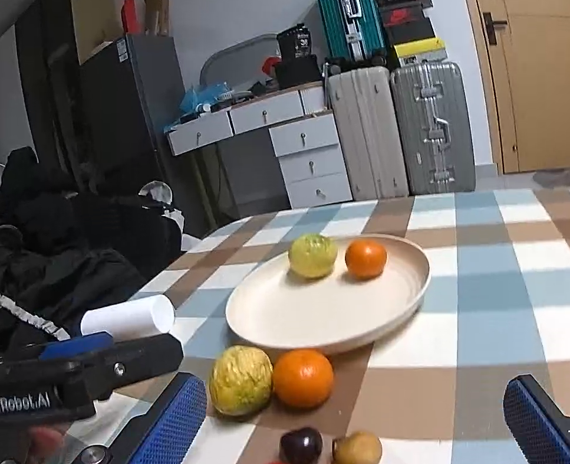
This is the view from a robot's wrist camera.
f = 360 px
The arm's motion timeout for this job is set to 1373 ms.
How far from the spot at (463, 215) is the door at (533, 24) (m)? ~2.57 m
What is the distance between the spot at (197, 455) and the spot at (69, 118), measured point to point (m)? ~3.19 m
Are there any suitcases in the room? Yes, there are.
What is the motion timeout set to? 1373 ms
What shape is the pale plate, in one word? Round
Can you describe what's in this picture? A gripper reaches over a checkered tablecloth with a pale plate and several round fruits, while suitcases, white drawers and a door stand in the background.
